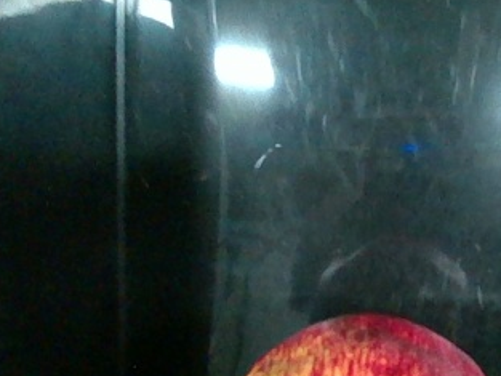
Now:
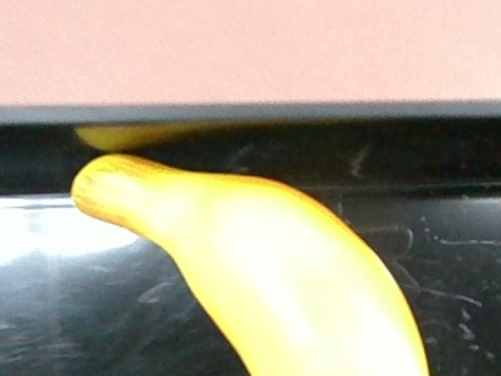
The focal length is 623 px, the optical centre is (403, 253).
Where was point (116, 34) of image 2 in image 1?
out of view
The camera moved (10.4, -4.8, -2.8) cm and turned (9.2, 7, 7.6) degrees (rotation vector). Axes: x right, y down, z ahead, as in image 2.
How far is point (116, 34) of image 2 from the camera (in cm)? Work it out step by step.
Match in image 1: out of view, so can't triangulate
Depth ≈ 21.6 cm
